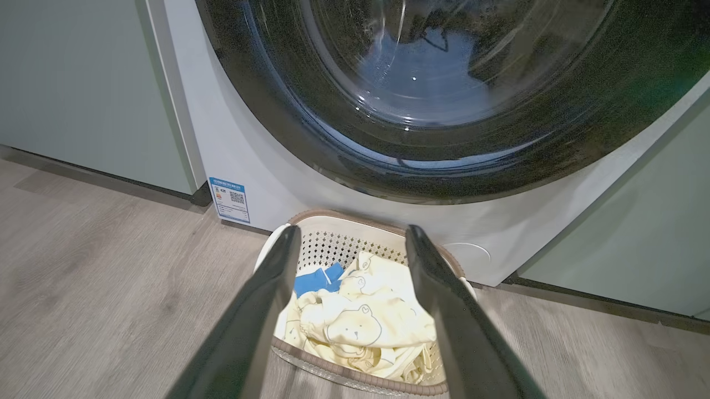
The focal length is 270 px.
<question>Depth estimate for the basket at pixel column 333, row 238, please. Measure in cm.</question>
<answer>50.2</answer>
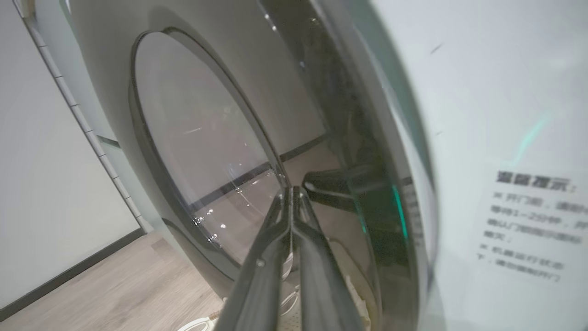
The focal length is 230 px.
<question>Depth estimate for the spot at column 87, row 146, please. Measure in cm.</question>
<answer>97.6</answer>
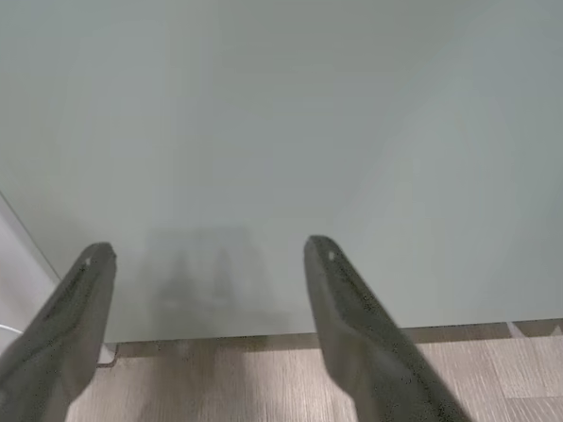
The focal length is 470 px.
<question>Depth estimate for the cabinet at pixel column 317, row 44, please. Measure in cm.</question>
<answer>20.4</answer>
